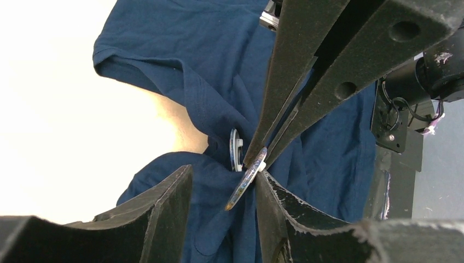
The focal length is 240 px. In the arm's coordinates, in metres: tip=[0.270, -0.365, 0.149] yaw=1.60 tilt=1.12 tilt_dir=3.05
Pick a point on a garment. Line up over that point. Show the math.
Garment: pixel (186, 49)
Where the gripper would land: (206, 179)
Gap right in the image ≈ -0.025 m
Gap up in the image ≈ 0.168 m
Image right, in the arm's axes = (cos(yaw), sin(yaw)) = (cos(1.60), sin(1.60)) = (-0.029, 1.000)
Image up, in the arm's axes = (-sin(yaw), cos(yaw)) = (-1.000, -0.029)
Move = gap right × image right + gap up × image up = -0.025 × (-0.029, 1.000) + 0.168 × (-1.000, -0.029) = (-0.167, -0.030) m
New position = tip + move = (0.270, -0.365) + (-0.167, -0.030) = (0.103, -0.395) m
Length of the move = √((-0.167)² + (-0.030)²) = 0.170 m
Lined up before moving (within 0.02 m)? 0.170 ≥ 0.02, so no
